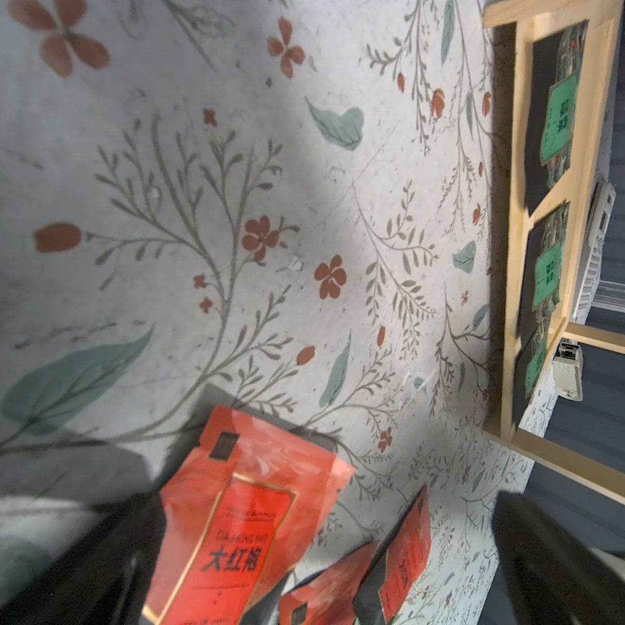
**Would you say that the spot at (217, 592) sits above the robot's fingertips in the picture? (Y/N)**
N

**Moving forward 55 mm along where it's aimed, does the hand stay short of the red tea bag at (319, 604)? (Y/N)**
N

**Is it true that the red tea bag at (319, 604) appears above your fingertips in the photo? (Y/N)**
N

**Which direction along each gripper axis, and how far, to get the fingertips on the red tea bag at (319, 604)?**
Left: 0.2 cm, down: 11.5 cm, forward: 3.3 cm

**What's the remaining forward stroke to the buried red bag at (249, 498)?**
1.8 cm

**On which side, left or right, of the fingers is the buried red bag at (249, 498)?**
Left

